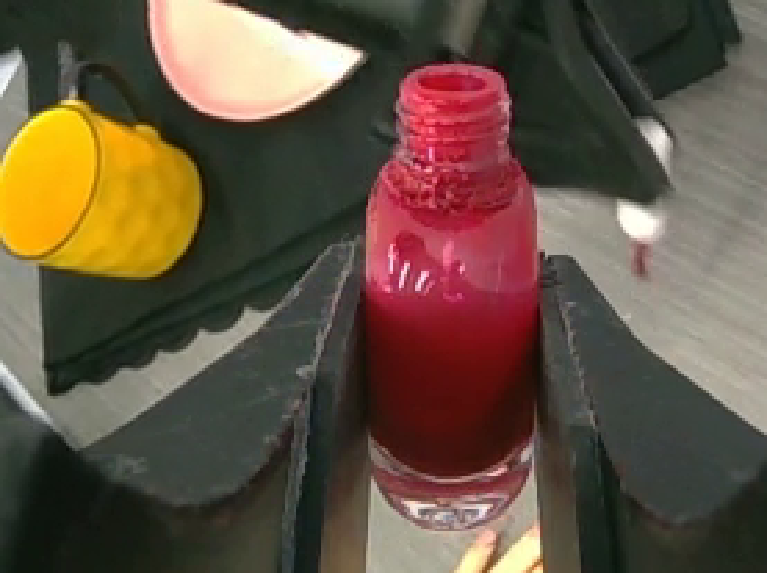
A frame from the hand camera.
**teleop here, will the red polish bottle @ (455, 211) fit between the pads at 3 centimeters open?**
yes

